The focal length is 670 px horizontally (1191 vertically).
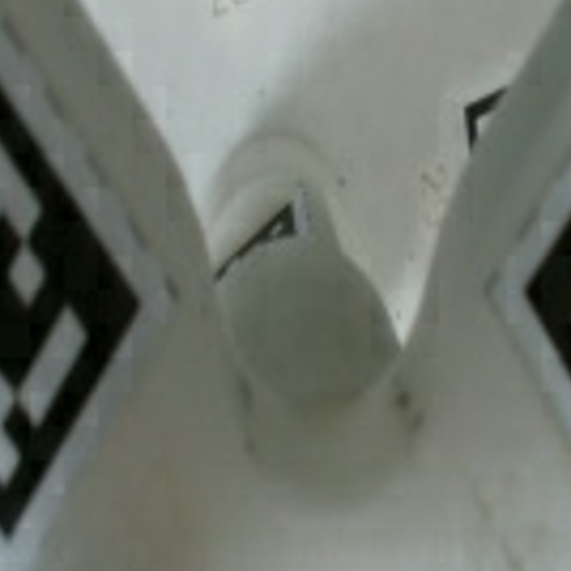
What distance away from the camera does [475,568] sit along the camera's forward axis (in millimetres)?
70

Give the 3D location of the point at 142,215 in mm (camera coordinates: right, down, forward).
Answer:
(-13, -4, 60)

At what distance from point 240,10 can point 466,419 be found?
113 mm

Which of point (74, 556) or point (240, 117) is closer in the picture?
point (74, 556)

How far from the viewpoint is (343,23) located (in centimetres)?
16.9

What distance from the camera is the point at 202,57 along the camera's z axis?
167 millimetres

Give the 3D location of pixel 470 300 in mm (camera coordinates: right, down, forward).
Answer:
(17, 1, 63)

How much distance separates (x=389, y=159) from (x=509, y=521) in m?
0.112

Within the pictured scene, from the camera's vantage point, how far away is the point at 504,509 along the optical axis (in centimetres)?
6.8

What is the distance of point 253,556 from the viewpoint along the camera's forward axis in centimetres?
6.8

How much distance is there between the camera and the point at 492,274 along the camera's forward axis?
6.2cm

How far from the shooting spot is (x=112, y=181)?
59 mm

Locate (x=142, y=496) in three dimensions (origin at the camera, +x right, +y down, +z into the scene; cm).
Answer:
(-1.4, 1.2, 6.6)

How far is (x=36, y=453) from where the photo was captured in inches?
2.48

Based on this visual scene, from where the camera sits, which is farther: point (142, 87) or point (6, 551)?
point (142, 87)

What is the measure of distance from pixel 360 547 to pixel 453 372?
1.4 cm

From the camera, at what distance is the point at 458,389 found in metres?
0.065

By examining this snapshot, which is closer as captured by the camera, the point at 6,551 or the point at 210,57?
the point at 6,551

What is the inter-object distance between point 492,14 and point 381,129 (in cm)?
3.2
